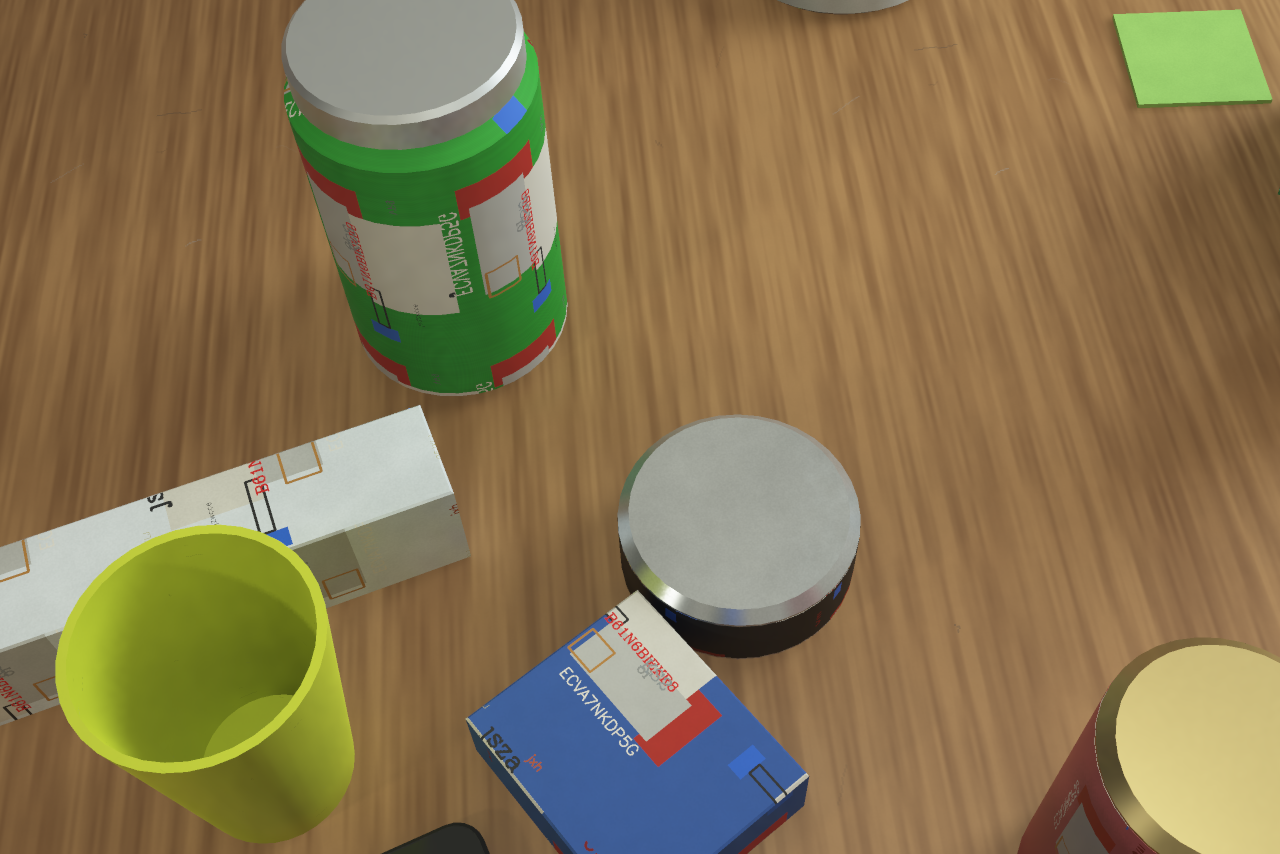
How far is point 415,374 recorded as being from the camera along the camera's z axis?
566 mm

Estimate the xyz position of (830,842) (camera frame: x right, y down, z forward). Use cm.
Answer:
(6.2, 13.6, 47.9)

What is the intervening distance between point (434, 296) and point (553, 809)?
0.184 meters

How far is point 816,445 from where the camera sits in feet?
1.714

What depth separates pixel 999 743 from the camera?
1.625ft

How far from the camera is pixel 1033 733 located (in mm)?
497

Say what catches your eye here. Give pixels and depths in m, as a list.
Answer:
- can (739, 534): 0.503 m
- cup (213, 680): 0.490 m

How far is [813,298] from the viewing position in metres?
0.603

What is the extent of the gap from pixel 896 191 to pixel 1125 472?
16.1cm

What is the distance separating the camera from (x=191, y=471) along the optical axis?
567 millimetres

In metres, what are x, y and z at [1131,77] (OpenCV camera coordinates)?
(0.223, -0.159, 0.663)

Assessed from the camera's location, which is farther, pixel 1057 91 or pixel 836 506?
pixel 1057 91

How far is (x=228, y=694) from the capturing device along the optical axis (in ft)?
1.639

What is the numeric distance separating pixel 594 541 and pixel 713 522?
57mm

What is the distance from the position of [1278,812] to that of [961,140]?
367 mm

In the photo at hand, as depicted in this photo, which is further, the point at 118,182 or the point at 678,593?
the point at 118,182

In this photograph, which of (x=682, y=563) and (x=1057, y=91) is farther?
(x=1057, y=91)

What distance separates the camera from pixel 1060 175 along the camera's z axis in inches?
25.01
